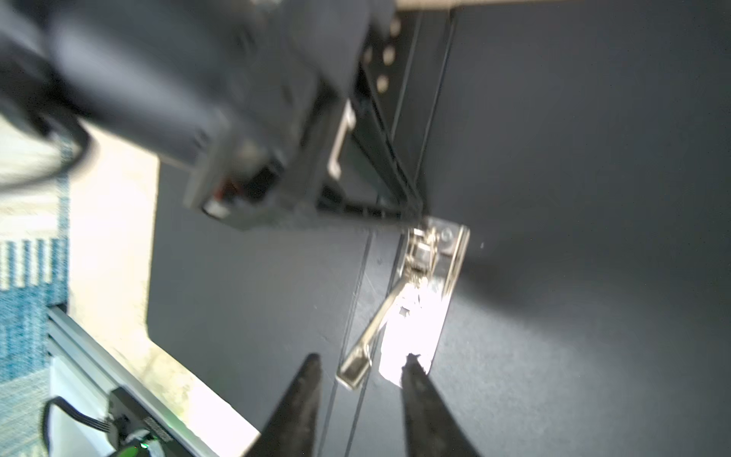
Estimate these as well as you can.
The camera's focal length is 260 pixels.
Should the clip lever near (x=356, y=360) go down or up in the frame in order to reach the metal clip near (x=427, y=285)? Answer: up
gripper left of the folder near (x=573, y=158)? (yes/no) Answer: yes
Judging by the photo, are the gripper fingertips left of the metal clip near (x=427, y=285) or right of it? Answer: left
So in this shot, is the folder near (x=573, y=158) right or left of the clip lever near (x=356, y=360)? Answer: right
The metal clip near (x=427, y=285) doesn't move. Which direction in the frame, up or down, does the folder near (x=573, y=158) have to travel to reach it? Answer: down
